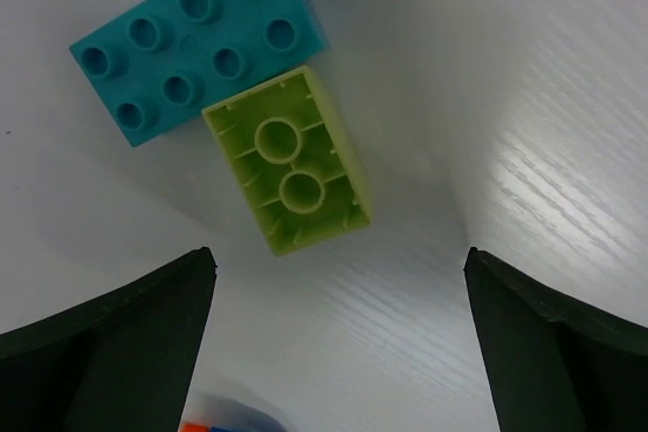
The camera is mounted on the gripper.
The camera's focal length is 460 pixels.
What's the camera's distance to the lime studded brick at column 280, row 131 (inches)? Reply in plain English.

The camera is separated from the lime studded brick at column 280, row 131 by 5.1 inches.

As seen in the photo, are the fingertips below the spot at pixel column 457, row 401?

No.

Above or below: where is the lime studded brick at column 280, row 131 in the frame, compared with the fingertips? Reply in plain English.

In the frame, the lime studded brick at column 280, row 131 is above the fingertips.

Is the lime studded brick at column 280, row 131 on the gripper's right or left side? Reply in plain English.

For alignment with the lime studded brick at column 280, row 131, the direction of travel is left.

